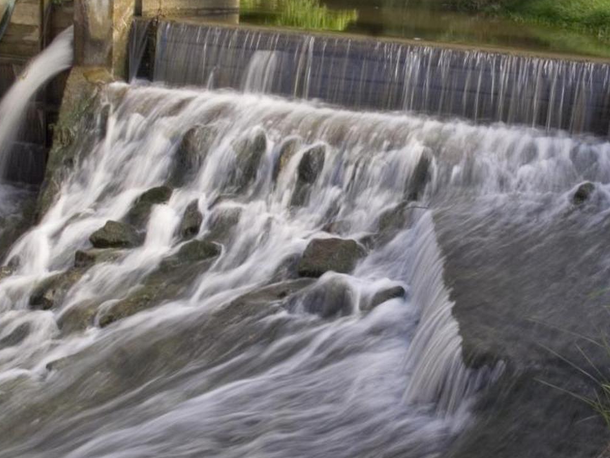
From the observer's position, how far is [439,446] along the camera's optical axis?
4.76 m

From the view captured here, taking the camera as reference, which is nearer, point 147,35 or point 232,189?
point 232,189

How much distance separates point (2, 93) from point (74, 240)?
3.06 metres

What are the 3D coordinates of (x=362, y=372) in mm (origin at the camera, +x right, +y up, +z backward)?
(299, -739, -6006)

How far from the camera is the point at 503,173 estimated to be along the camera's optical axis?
8.85m

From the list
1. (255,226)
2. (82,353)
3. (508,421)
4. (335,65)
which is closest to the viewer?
(508,421)

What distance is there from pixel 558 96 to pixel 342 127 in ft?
6.06

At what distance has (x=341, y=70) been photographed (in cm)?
1051

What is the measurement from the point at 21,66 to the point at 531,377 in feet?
27.2

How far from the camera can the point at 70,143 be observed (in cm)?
1055

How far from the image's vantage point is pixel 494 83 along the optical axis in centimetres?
993

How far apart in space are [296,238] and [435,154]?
1295mm

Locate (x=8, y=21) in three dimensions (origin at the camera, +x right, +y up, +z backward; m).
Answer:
(-3.11, 2.17, -12.29)

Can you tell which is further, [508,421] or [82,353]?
[82,353]

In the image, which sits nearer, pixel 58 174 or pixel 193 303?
pixel 193 303

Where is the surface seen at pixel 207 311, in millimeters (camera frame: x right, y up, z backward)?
(-637, -537, -7592)

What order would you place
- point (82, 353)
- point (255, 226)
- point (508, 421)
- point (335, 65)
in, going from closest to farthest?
point (508, 421) < point (82, 353) < point (255, 226) < point (335, 65)

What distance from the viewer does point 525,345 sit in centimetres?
510

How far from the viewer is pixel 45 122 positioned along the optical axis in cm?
1151

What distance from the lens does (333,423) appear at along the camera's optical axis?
5440 millimetres

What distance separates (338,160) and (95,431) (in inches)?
149

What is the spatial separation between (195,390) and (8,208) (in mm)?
5292

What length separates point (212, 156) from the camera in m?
9.78
